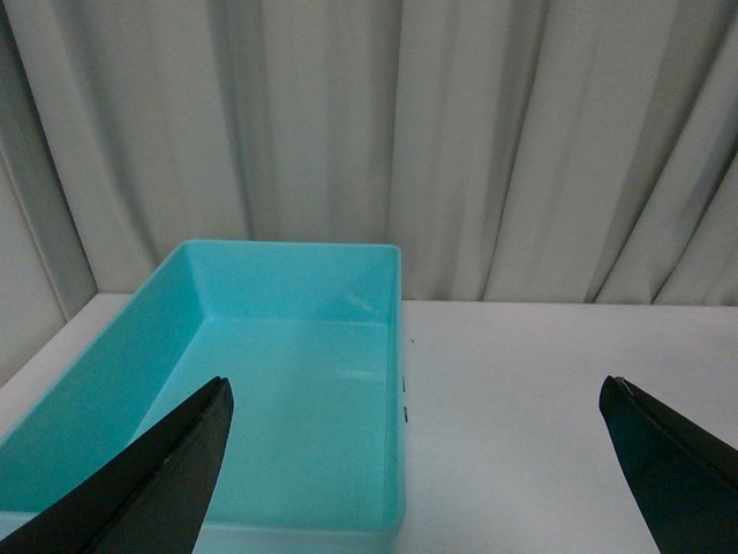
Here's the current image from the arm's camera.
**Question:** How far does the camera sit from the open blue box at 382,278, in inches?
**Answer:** The depth is 20.4 in.

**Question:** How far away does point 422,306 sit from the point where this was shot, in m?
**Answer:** The camera is 0.590 m from point 422,306.

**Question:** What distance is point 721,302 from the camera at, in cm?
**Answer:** Around 60.0 cm.

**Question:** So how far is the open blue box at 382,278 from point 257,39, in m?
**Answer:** Close to 0.270 m.

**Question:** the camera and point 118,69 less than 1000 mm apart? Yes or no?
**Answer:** Yes

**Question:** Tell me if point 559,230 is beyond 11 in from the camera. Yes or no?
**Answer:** Yes

